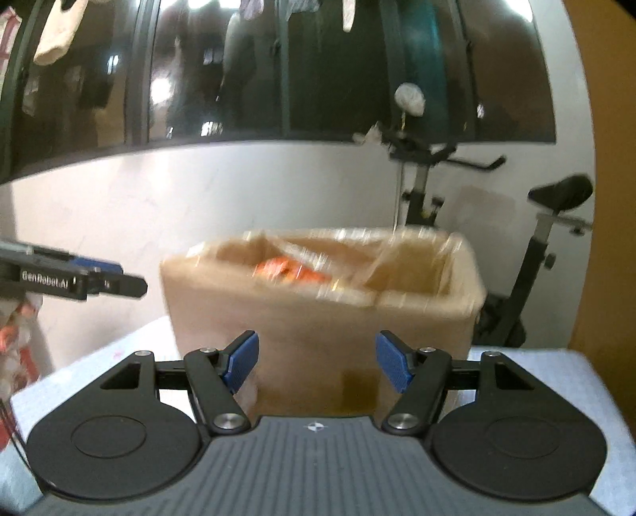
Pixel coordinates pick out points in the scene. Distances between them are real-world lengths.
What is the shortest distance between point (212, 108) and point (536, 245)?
149.2 cm

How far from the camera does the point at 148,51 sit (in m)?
1.031

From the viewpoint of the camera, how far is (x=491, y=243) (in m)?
1.183

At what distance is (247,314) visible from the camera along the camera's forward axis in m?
0.230

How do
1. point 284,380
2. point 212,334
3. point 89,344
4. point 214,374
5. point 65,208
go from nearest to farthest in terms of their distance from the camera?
point 214,374
point 284,380
point 212,334
point 65,208
point 89,344

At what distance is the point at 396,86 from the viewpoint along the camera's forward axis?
163.4 cm

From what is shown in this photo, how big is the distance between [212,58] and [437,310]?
162.1cm

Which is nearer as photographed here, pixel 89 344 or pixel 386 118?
pixel 89 344

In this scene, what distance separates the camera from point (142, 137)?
1.134m

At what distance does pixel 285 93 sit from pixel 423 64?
93.7cm

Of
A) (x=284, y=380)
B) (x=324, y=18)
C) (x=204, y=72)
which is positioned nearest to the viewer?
(x=284, y=380)

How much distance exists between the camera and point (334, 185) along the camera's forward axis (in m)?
1.472

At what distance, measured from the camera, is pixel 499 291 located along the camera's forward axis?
3.803 feet

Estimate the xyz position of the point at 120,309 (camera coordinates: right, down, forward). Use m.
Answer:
(-0.843, 0.200, 1.076)

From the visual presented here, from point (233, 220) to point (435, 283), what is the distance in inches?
42.06

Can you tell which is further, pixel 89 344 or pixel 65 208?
pixel 89 344

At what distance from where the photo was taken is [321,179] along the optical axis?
142.9 cm

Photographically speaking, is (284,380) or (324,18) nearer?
(284,380)

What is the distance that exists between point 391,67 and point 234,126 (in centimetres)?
113.0

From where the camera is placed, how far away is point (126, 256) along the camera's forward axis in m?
1.061

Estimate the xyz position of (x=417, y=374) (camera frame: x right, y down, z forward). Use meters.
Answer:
(0.029, 0.032, 0.078)

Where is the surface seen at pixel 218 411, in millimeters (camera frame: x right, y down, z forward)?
(-23, 35, 61)

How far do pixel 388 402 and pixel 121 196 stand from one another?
4.058ft
